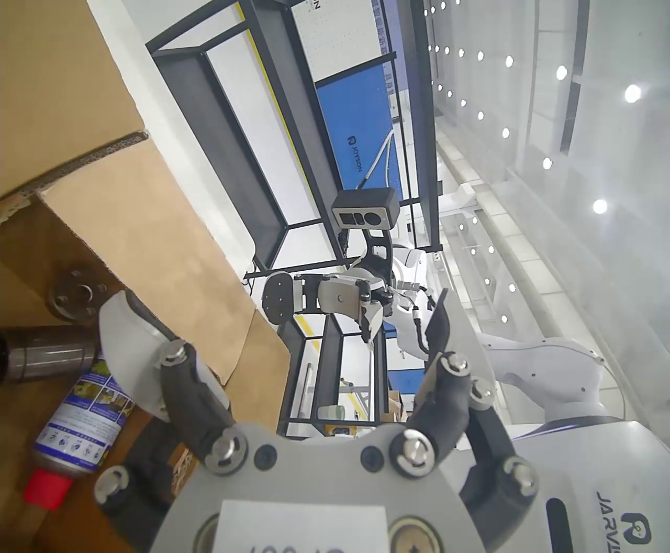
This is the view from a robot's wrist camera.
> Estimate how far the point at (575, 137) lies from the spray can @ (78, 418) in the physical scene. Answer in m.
5.44 m
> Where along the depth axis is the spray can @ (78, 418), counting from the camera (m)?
0.21 m
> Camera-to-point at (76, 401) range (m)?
0.22 m
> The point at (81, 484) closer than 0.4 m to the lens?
Yep
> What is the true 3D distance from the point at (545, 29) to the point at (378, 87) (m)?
3.16 m
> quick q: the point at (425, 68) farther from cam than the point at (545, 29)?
Nope
